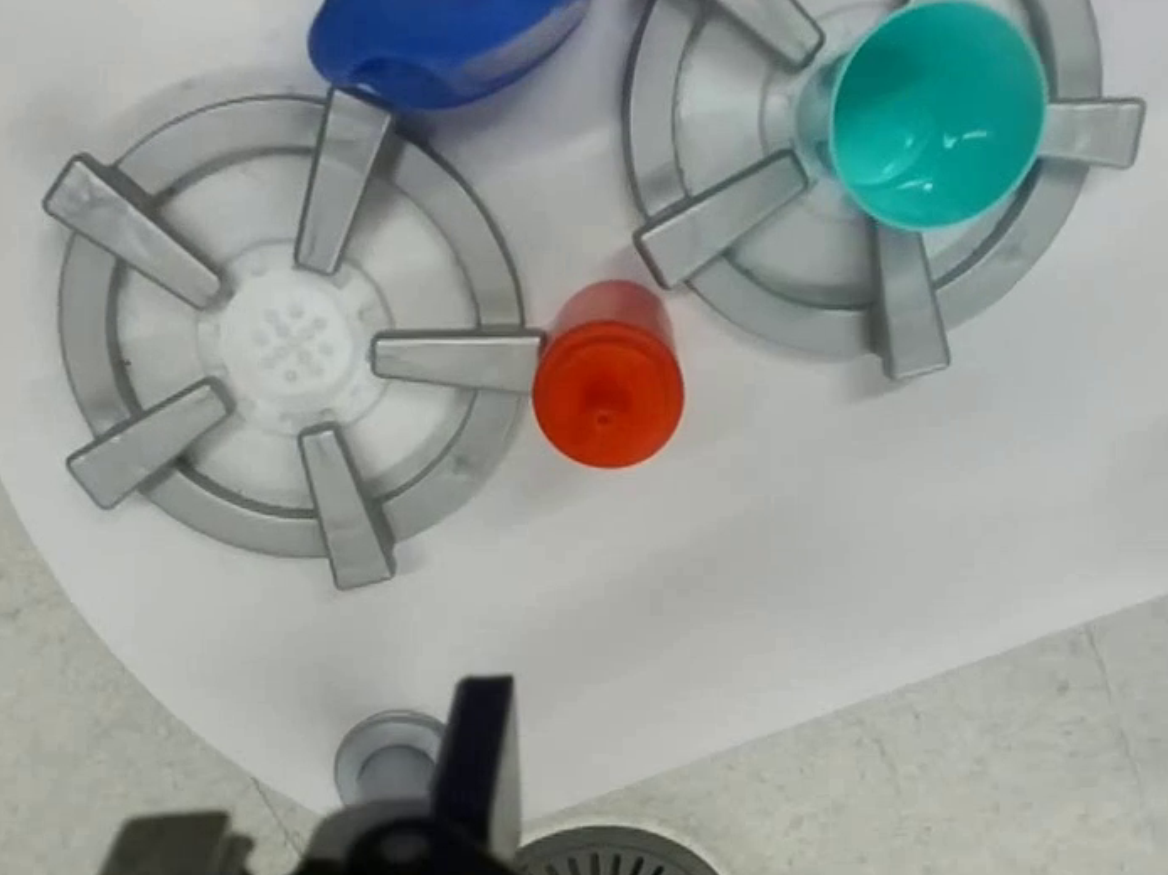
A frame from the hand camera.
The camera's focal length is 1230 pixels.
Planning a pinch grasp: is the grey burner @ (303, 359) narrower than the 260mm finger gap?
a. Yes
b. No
a. Yes
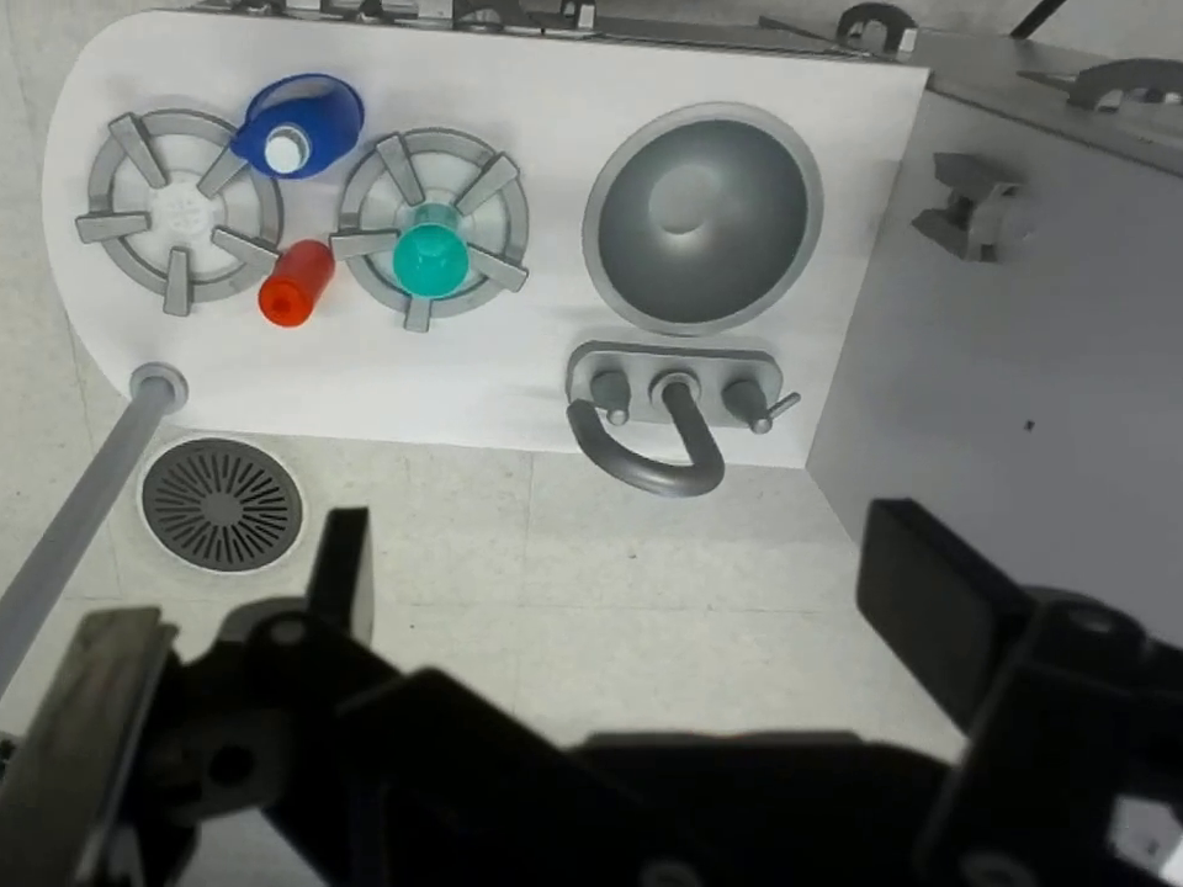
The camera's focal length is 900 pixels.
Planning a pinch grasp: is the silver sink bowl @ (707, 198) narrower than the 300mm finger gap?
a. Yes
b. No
a. Yes
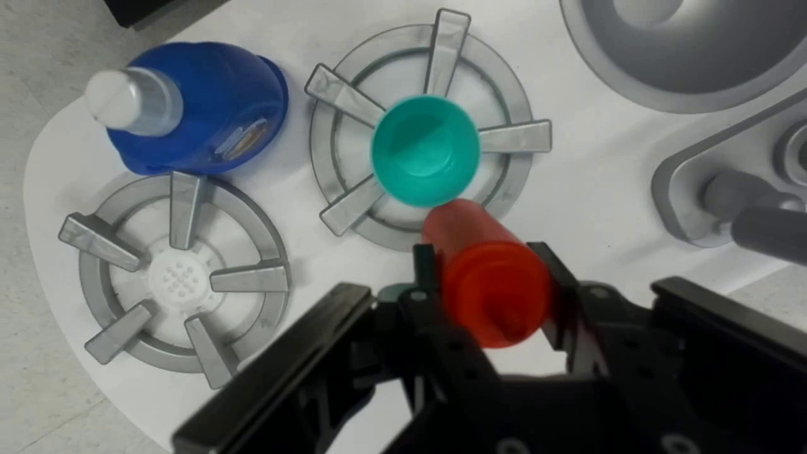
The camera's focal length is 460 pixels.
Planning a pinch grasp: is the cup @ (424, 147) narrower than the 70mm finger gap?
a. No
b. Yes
b. Yes
